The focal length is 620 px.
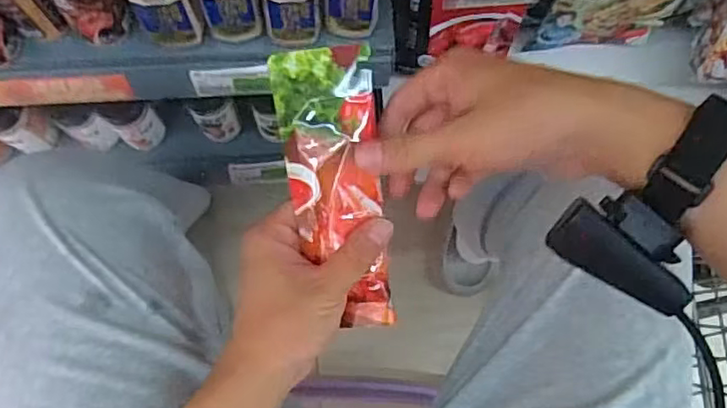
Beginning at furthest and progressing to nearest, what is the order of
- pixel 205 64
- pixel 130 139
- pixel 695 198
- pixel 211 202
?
pixel 211 202
pixel 130 139
pixel 205 64
pixel 695 198

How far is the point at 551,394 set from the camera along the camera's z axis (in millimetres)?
421

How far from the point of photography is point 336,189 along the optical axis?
390 mm

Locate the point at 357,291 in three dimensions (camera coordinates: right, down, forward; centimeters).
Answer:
(-0.4, 5.6, 39.3)

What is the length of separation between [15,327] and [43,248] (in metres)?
0.053

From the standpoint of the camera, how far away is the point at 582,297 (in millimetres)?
436

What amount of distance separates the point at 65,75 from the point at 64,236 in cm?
27.2

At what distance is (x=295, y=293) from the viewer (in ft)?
1.240

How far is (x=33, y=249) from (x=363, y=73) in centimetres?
24.9

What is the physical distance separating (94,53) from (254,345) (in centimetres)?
39.1

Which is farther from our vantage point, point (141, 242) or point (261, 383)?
point (141, 242)

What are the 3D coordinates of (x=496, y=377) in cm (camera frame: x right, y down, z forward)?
(10.1, 13.1, 45.4)

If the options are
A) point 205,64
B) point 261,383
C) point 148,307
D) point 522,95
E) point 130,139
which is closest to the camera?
point 522,95

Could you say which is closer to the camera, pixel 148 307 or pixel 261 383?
pixel 261 383

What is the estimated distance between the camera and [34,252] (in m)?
0.420

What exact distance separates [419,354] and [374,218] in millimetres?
607

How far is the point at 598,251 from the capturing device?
11.49 inches

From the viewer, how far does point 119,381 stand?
400mm

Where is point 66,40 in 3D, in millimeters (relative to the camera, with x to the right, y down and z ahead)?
(-284, -155, 617)

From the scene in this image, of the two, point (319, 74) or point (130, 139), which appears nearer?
point (319, 74)

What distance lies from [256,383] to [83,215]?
0.578 feet

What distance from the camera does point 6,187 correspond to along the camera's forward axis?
0.449 m

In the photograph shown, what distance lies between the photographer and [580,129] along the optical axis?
303 mm
